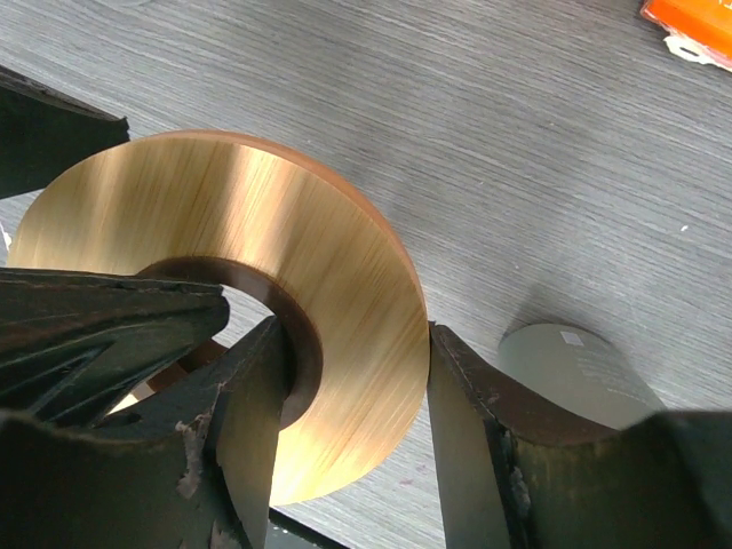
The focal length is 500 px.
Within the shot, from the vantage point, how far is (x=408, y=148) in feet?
0.955

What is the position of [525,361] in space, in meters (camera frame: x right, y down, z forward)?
(0.081, 0.045, 0.252)

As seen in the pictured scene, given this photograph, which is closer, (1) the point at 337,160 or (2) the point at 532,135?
(2) the point at 532,135

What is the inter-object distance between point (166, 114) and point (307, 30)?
0.347 feet

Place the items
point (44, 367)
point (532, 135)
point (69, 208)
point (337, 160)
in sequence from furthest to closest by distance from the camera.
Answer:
point (337, 160)
point (532, 135)
point (69, 208)
point (44, 367)

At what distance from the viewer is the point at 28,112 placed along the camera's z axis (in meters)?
0.124

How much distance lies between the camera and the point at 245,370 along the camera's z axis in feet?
0.328

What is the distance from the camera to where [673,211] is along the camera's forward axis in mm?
270

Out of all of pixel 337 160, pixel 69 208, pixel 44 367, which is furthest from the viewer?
pixel 337 160

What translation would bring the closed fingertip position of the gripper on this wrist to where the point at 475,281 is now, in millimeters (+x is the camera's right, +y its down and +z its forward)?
(69, -13, 149)

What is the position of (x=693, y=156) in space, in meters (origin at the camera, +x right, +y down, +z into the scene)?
(0.176, -0.063, 0.262)

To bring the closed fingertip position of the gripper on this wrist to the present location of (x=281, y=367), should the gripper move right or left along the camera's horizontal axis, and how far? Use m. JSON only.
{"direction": "left", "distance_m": 0.019}

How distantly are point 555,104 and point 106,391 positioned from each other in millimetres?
258

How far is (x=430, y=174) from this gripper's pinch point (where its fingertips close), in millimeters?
167

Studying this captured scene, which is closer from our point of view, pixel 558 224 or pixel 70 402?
pixel 70 402

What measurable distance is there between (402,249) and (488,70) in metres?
0.190

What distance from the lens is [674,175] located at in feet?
0.874

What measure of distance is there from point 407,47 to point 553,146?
9.9cm

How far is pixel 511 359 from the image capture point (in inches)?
10.60

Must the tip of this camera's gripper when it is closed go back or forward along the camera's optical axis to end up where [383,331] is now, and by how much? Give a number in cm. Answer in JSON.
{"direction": "back", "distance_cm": 1.8}

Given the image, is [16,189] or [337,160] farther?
[337,160]

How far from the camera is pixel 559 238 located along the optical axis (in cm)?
28.4

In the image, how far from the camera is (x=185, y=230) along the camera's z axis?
124mm

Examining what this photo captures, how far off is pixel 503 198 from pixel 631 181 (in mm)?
69

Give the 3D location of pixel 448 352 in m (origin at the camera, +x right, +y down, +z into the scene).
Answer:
(0.019, 0.018, 0.113)

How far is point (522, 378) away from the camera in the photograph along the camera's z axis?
24.0cm

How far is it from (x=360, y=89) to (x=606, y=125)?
0.139 metres
